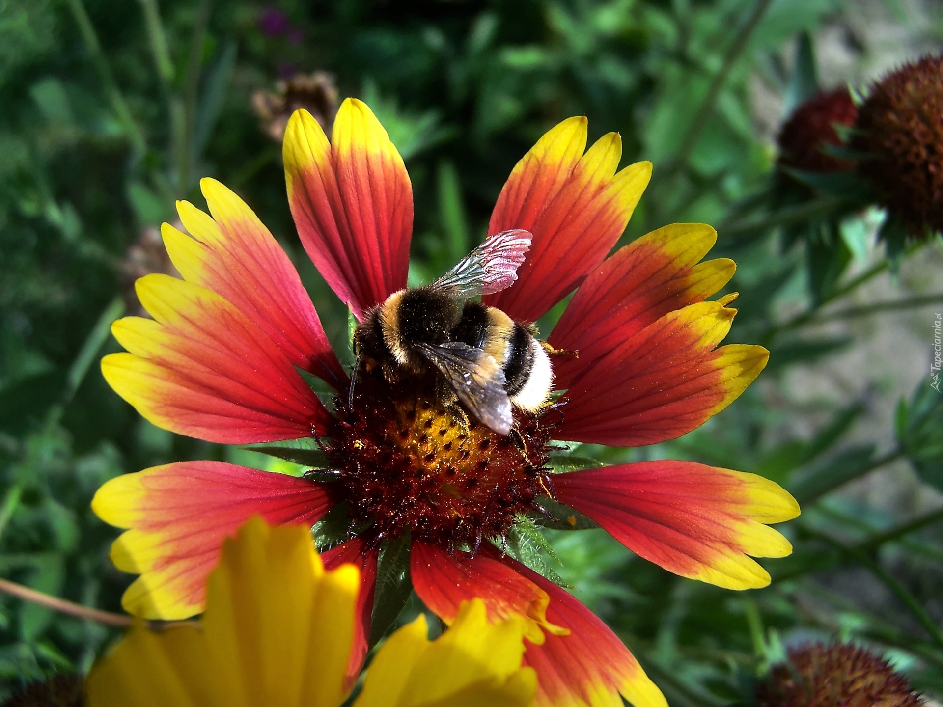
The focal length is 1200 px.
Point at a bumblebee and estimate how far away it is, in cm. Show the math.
Location: (463, 336)
Opposite edges: (384, 302), (552, 375)
Apparent span = sqrt((552 - 384)^2 + (375 - 302)^2) = 183 px
True span ≈ 1.8 cm
Distance from the camera = focal length * true span / apparent span = 1200 * 1.8 / 183 = 11.8 cm
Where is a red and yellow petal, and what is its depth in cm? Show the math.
Location: (687, 517)
Opposite edges: (554, 483), (791, 547)
Apparent span = sqrt((791 - 554)^2 + (547 - 483)^2) = 245 px
True span ≈ 2.2 cm
Distance from the camera = focal length * true span / apparent span = 1200 * 2.2 / 245 = 10.8 cm
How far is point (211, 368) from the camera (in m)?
0.106
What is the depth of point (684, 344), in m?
0.113
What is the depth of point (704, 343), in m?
0.112
